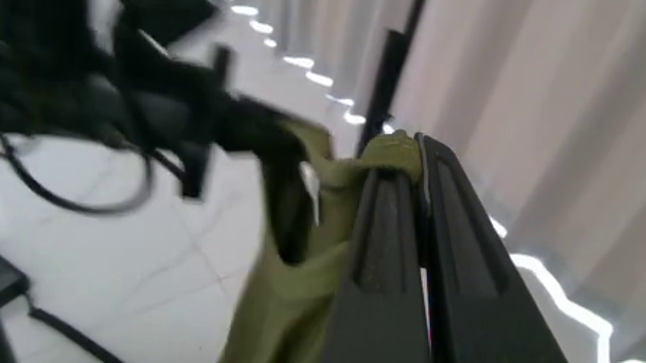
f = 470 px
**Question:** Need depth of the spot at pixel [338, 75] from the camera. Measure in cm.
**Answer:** Looking through the camera, the spot at pixel [338, 75] is about 184.6 centimeters away.

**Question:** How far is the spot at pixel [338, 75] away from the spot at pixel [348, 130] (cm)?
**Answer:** Going straight from the spot at pixel [338, 75] to the spot at pixel [348, 130] covers 24.8 centimeters.

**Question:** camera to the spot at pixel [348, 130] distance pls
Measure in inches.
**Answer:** The distance between the lens and the spot at pixel [348, 130] is 69.0 inches.

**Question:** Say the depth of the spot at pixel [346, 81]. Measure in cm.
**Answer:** The spot at pixel [346, 81] sits 183.4 centimeters from the camera.

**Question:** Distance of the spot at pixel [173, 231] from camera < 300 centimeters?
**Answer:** Yes.

